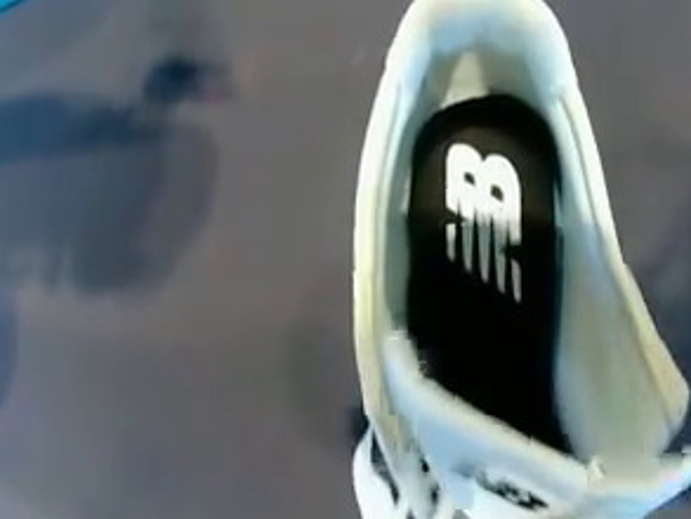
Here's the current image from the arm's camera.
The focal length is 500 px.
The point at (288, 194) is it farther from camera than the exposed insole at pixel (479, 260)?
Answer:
Yep
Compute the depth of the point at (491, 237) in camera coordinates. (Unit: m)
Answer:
Estimated at 0.177 m.
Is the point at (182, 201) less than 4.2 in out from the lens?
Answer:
Nope
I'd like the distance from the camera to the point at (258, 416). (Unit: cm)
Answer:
Its depth is about 23.4 cm.
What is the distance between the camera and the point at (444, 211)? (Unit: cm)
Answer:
18.3 cm from the camera.
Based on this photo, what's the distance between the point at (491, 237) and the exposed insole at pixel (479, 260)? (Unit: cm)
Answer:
Looks like 1.0 cm.
